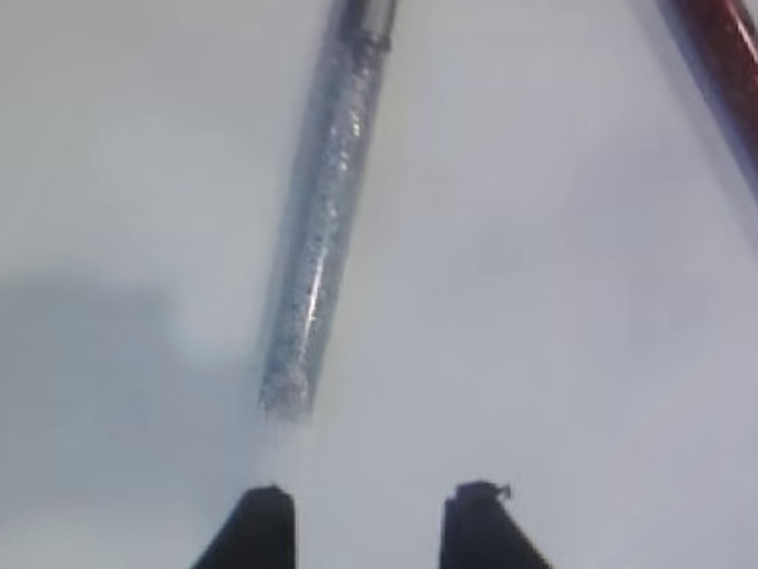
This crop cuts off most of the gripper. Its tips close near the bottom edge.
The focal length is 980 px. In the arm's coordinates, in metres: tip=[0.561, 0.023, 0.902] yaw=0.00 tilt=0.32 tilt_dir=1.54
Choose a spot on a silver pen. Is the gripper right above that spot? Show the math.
Silver pen: pixel (336, 170)
Where the gripper would land: (355, 393)
Error right in the picture: about -0.006 m
Error up in the picture: about 0.057 m
Picture right, in the arm's axes = (cos(yaw), sin(yaw)) = (cos(0.00), sin(0.00)) = (1.000, 0.000)
Picture up, in the arm's axes = (-sin(yaw), cos(yaw)) = (0.000, 1.000)
Move = error right * picture right + error up * picture up = -0.006 * (1.000, 0.000) + 0.057 * (0.000, 1.000) = (-0.006, 0.057) m
Goal = tip + move = (0.561, 0.023) + (-0.006, 0.057) = (0.555, 0.080) m
Length of the move = sqrt((-0.006)^2 + 0.057^2) = 0.057 m
Lined up (within 0.02 m)? 0.057 >= 0.02, so no
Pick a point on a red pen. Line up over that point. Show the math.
Red pen: pixel (739, 48)
Where the gripper would land: (355, 393)
Error right in the picture: about 0.095 m
Error up in the picture: about 0.088 m
Picture right, in the arm's axes = (cos(yaw), sin(yaw)) = (cos(0.00), sin(0.00)) = (1.000, 0.000)
Picture up, in the arm's axes = (-sin(yaw), cos(yaw)) = (0.000, 1.000)
Move = error right * picture right + error up * picture up = 0.095 * (1.000, 0.000) + 0.088 * (0.000, 1.000) = (0.095, 0.088) m
Goal = tip + move = (0.561, 0.023) + (0.095, 0.088) = (0.656, 0.111) m
Length of the move = sqrt(0.095^2 + 0.088^2) = 0.129 m
Lined up already (within 0.02 m)? 0.129 >= 0.02, so no
